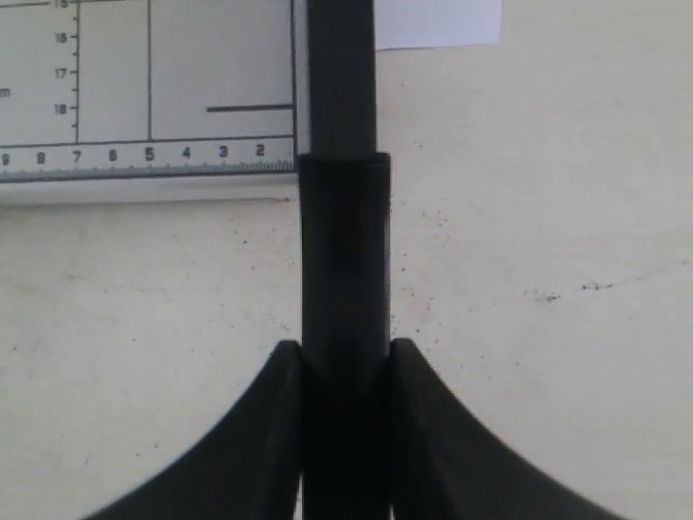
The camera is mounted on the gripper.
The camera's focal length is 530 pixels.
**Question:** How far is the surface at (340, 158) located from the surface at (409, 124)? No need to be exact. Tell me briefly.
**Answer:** approx 7 centimeters

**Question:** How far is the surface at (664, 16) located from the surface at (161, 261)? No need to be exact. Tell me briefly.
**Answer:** approx 17 centimeters

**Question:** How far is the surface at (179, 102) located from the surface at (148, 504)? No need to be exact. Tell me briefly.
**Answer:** approx 10 centimeters

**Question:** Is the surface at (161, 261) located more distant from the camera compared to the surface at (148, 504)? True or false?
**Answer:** True

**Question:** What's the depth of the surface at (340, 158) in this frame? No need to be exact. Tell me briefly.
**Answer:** 10 centimeters from the camera.

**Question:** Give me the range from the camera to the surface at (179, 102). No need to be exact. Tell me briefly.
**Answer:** About 13 centimeters from the camera.

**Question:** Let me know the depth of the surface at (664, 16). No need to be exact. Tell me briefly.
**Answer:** Around 16 centimeters.

